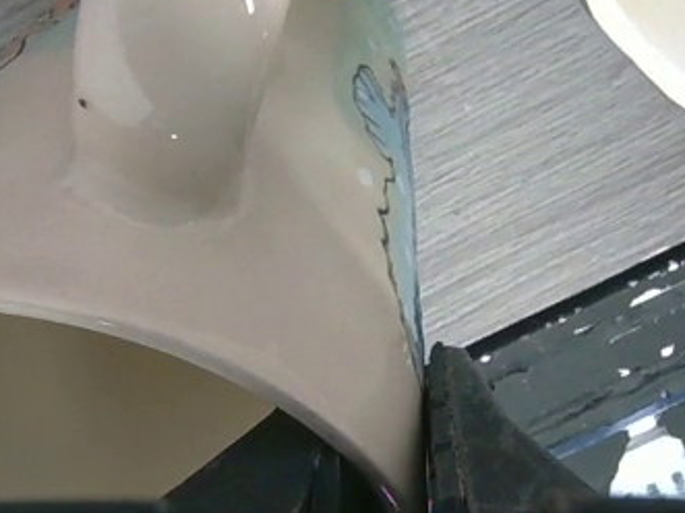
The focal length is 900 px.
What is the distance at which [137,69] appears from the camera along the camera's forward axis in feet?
0.275

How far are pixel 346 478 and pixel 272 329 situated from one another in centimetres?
2.2

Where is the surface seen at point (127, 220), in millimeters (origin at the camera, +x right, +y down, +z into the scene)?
(-22, -4, 94)

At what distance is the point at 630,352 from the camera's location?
306mm

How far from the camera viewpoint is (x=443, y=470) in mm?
92

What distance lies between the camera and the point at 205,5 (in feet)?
0.265

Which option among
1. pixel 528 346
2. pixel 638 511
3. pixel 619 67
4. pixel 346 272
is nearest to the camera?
pixel 638 511

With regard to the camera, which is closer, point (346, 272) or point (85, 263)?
point (85, 263)

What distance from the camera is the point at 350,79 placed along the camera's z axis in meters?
0.144

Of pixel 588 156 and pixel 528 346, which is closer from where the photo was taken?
pixel 588 156

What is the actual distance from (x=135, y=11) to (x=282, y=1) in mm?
13

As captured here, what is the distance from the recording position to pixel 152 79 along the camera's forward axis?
0.276 feet

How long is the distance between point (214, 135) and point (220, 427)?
0.079 metres

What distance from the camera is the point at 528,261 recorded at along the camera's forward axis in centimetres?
27.8

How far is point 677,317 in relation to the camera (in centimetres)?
30.0

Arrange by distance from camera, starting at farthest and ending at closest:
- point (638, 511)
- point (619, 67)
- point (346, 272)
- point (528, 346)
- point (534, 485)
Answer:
point (528, 346) → point (619, 67) → point (346, 272) → point (534, 485) → point (638, 511)

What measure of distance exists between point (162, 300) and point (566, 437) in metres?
0.266

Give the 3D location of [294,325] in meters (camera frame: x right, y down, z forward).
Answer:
(-0.005, 0.007, 0.098)

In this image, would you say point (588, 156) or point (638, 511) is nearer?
point (638, 511)

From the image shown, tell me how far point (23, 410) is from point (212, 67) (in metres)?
0.090

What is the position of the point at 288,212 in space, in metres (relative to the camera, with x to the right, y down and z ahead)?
(-0.006, -0.005, 0.107)

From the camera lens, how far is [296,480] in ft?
0.293

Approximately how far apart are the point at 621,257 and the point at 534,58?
0.260 ft
